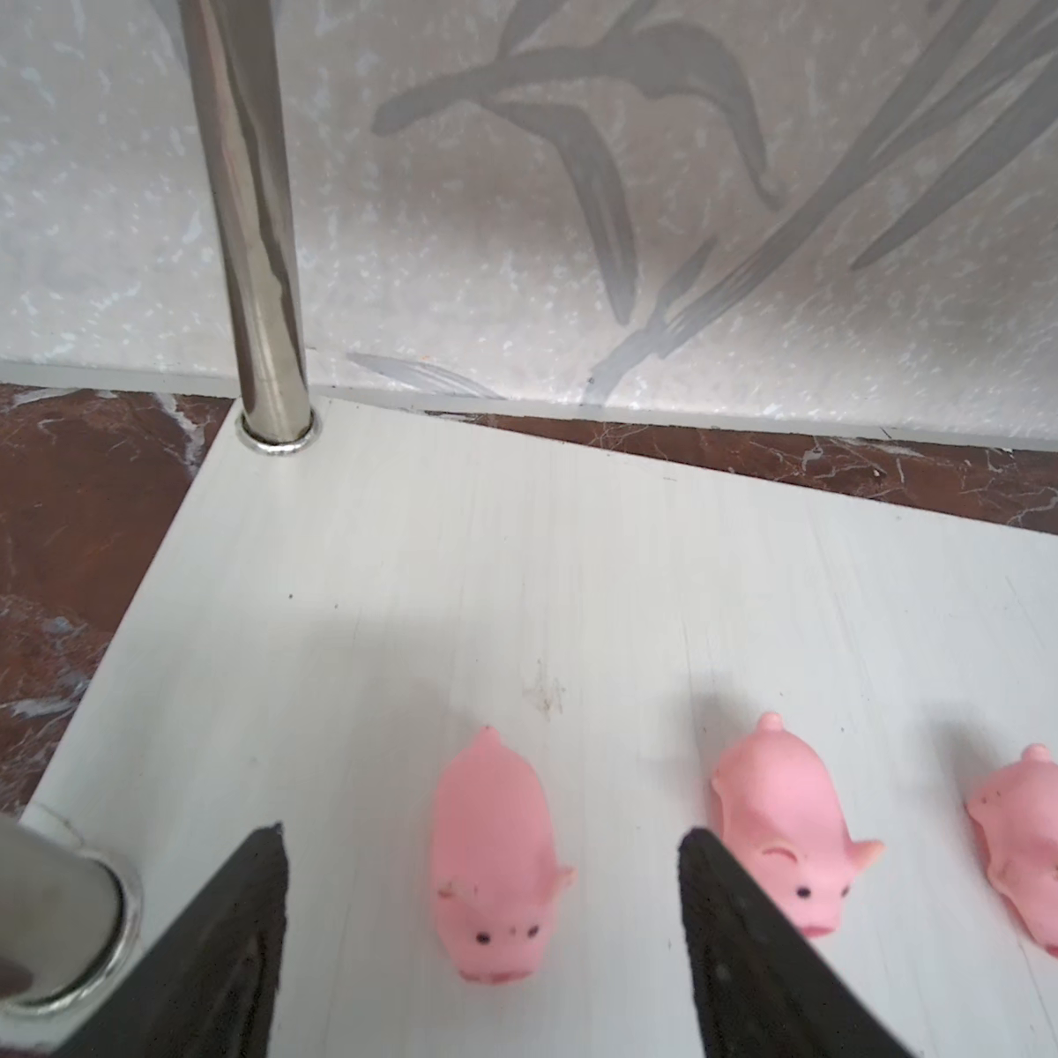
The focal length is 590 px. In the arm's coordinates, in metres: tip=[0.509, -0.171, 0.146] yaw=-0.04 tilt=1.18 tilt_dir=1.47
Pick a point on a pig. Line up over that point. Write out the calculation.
Pig: at (495, 871)
Where the gripper would land: (451, 926)
Gap right in the picture ≈ 0.009 m
Gap up in the picture ≈ 0.009 m
Picture right, in the arm's axes = (cos(yaw), sin(yaw)) = (cos(-0.04), sin(-0.04)) = (0.999, -0.040)
Picture up, in the arm's axes = (-sin(yaw), cos(yaw)) = (0.040, 0.999)
Move = gap right · picture right + gap up · picture up = 0.009 · (0.999, -0.040) + 0.009 · (0.040, 0.999) = (0.009, 0.009) m
Target = tip + move = (0.509, -0.171) + (0.009, 0.009) = (0.518, -0.162) m
Length of the move = √(0.009² + 0.009²) = 0.013 m
Already lined up (within 0.02 m)? 0.013 < 0.02, so yes
